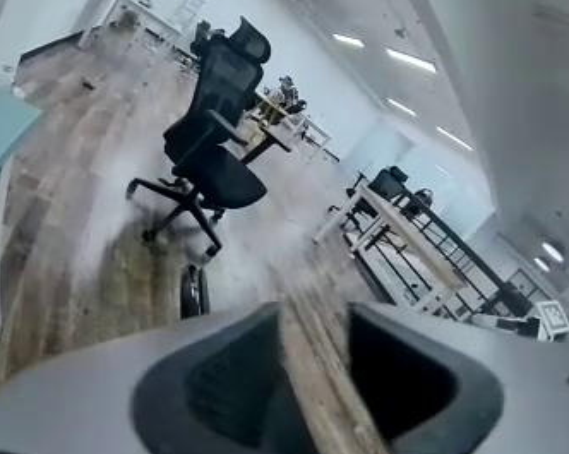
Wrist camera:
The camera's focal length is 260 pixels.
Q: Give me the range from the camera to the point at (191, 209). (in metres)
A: About 1.520 m.
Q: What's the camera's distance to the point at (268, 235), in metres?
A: It's roughly 2.195 m from the lens.
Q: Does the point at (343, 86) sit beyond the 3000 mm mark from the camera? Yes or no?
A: yes
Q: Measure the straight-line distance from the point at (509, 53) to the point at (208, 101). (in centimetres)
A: That's roughly 297.5 cm.
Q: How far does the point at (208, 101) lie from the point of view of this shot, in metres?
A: About 1.251 m from the camera.
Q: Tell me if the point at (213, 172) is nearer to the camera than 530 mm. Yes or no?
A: no
